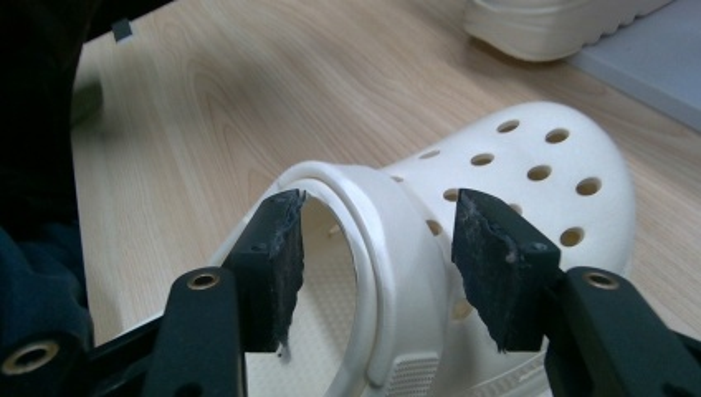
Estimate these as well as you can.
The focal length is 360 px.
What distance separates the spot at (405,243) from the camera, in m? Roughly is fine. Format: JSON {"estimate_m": 0.09}
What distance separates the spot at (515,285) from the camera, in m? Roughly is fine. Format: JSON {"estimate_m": 0.07}
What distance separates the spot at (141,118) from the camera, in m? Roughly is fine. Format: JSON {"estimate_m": 0.32}
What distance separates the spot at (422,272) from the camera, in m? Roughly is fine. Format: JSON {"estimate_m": 0.09}
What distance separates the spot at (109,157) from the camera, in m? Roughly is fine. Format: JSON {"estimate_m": 0.30}
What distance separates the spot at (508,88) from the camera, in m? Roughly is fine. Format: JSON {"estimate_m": 0.25}
